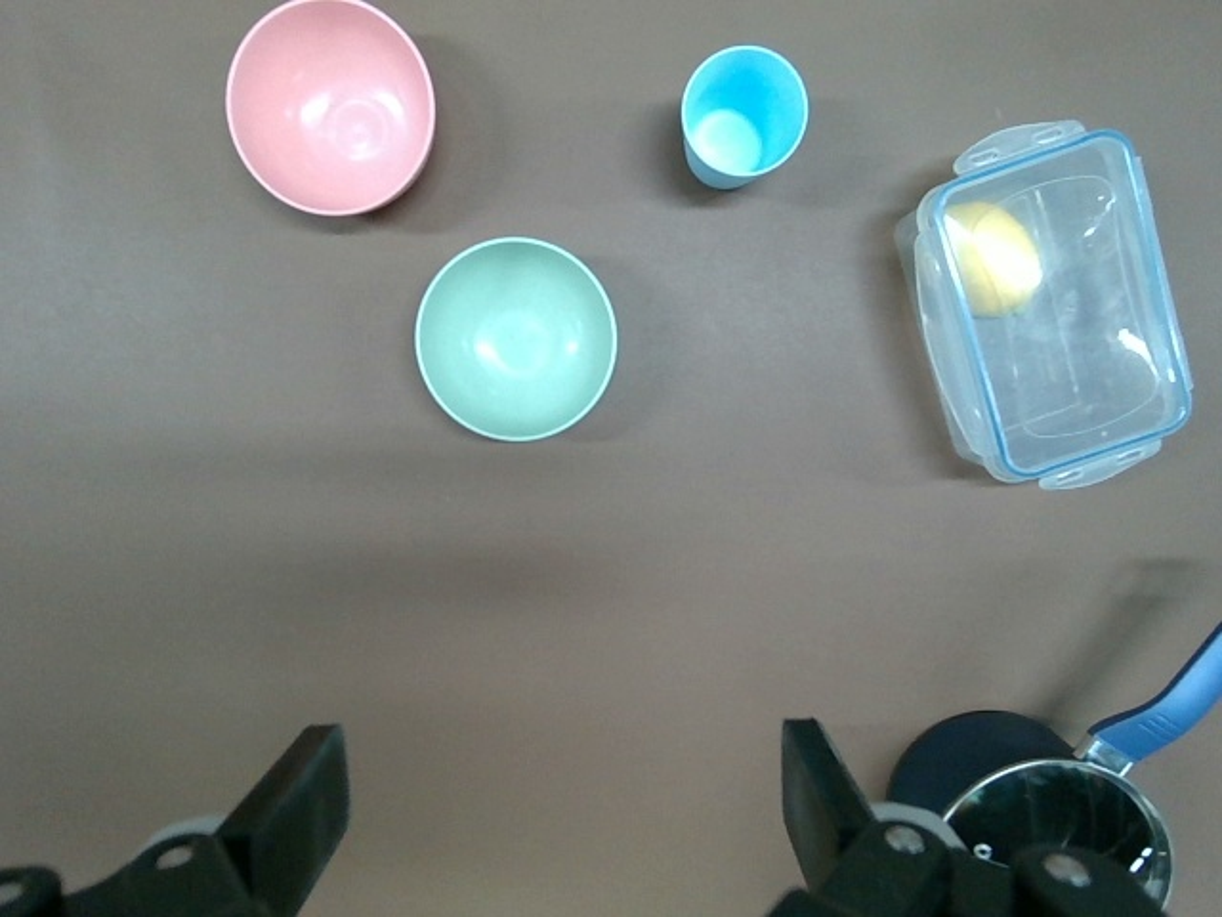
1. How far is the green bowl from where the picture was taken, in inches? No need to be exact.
about 21 inches
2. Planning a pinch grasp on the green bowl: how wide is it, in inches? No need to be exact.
about 5 inches
